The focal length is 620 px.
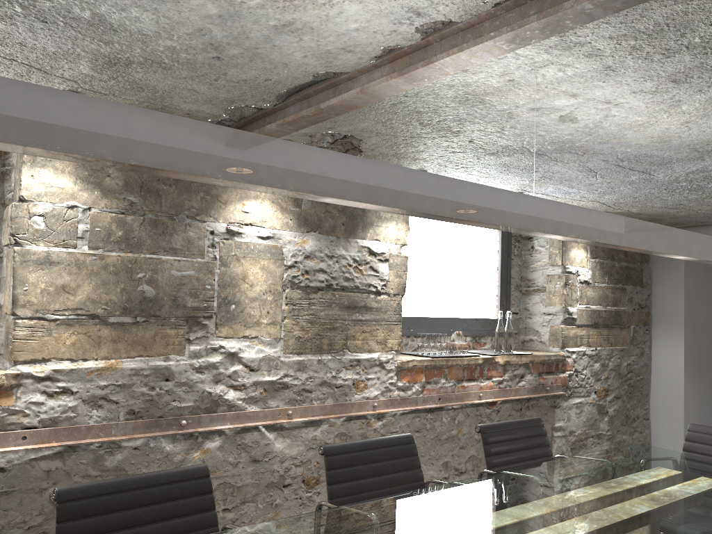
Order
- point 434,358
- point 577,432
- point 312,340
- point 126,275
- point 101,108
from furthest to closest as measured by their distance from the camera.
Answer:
point 577,432, point 434,358, point 312,340, point 126,275, point 101,108

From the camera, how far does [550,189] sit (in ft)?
12.8

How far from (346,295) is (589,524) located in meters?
1.77

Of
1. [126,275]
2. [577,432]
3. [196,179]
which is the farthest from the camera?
[577,432]

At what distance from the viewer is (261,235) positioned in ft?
10.1

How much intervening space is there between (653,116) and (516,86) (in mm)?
656

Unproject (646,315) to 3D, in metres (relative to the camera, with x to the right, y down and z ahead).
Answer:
(2.54, 0.42, 5.40)

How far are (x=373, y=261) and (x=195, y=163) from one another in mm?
2306

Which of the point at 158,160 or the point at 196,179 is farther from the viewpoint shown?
the point at 196,179

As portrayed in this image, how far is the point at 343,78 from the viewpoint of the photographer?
2103mm

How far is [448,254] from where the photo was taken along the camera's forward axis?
4.47m

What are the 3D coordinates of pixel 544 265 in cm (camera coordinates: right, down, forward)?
(147, -1, 480)

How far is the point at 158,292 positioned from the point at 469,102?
1.55m

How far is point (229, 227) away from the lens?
117 inches

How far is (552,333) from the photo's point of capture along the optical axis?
15.5 feet

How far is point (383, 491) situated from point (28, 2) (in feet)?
6.67

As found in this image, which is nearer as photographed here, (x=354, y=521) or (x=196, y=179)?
(x=196, y=179)

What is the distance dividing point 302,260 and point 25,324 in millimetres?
1313

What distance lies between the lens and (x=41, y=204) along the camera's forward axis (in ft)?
8.09

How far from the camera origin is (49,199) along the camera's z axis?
248 cm

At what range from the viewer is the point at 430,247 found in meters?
4.36

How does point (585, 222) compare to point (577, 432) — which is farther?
point (577, 432)

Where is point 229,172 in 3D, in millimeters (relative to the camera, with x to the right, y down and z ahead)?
(-267, -198, 1295)
